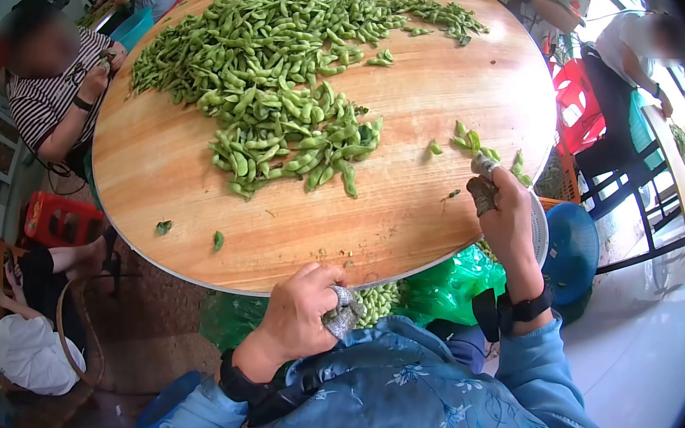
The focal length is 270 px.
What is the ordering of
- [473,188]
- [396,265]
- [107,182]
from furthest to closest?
[107,182]
[396,265]
[473,188]

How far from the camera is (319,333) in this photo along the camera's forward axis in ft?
0.80

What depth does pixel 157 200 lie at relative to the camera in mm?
370

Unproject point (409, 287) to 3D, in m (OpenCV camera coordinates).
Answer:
(0.139, 0.148, 0.527)

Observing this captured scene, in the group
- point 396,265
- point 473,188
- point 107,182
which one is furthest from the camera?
point 107,182

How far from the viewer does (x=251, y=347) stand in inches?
9.56

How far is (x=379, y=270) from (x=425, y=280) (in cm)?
20.8

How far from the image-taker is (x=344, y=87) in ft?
1.32

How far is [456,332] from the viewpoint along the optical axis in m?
0.45

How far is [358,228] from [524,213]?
19.8cm

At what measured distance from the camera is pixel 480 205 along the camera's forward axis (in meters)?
0.27

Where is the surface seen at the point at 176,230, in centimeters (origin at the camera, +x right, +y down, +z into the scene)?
(-24.5, 2.4, 34.8)

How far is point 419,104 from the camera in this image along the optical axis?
0.38 metres

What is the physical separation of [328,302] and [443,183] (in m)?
0.21

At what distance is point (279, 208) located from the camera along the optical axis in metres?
0.35

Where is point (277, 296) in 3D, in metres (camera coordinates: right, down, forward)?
(-0.065, 0.085, 0.263)

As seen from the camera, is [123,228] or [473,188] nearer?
[473,188]

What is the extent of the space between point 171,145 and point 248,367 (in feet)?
1.30

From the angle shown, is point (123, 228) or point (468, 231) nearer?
point (468, 231)

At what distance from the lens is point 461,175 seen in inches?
13.63

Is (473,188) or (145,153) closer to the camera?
(473,188)

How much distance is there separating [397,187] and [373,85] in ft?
0.59

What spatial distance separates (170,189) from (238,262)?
0.18 m
